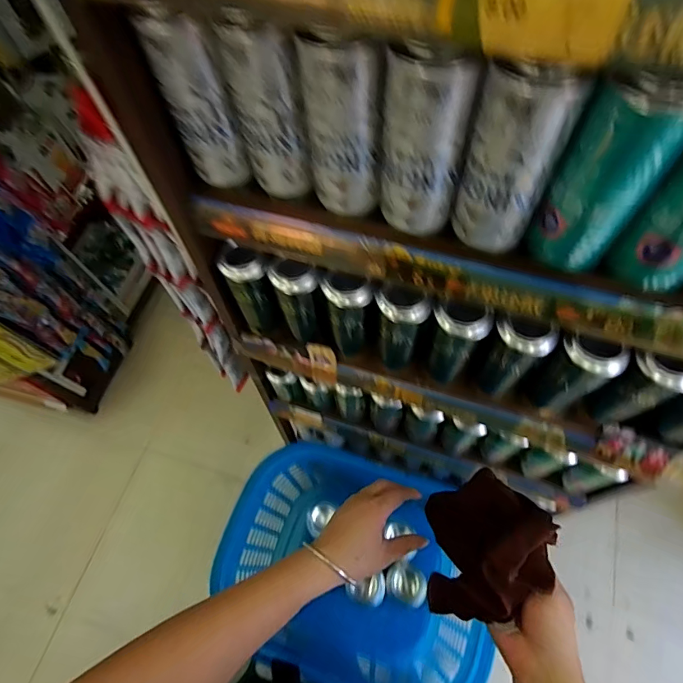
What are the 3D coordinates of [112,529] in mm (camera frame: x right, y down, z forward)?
(-762, 625, 1444)

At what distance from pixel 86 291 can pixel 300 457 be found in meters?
0.973

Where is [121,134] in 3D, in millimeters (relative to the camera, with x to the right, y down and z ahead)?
(-192, -180, 378)

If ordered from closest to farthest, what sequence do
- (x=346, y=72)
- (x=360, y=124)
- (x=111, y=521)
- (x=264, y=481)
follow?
(x=346, y=72) → (x=360, y=124) → (x=264, y=481) → (x=111, y=521)

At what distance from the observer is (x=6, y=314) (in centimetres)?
106.9

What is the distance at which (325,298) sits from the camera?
0.519 m

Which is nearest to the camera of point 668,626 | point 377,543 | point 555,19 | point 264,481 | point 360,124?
point 555,19

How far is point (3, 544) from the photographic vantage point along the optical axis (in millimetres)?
1514

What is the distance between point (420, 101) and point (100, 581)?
65.29 inches

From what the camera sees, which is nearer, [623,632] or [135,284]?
[623,632]

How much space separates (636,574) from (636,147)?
1468 millimetres

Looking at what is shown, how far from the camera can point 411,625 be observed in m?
0.840

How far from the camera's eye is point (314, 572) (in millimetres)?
437

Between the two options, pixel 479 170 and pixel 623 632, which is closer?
pixel 479 170

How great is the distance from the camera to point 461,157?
0.331 meters

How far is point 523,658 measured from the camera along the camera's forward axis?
38.2 centimetres

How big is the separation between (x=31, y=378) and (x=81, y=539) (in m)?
0.573

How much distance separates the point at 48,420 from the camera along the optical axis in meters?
1.620

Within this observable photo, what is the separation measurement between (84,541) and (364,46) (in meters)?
1.680

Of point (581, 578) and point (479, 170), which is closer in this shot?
point (479, 170)

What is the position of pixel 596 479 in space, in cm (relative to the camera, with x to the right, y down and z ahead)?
(40.4, 21.8, 68.5)

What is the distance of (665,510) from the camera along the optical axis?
129.5 cm

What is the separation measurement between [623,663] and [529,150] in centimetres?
152.7
